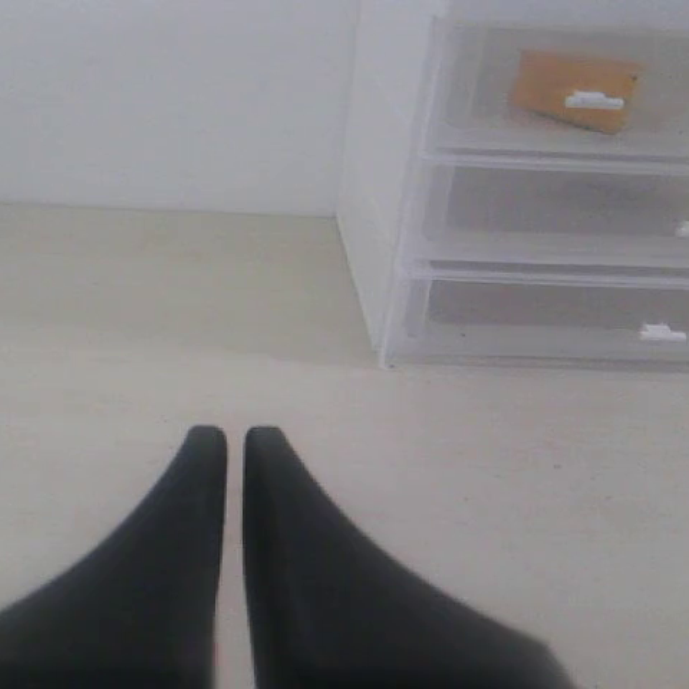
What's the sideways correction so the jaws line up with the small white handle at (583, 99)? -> 0.185 meters to the right
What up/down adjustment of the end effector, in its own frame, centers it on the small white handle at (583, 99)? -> 0.044 meters up
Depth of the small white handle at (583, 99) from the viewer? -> 0.394 meters
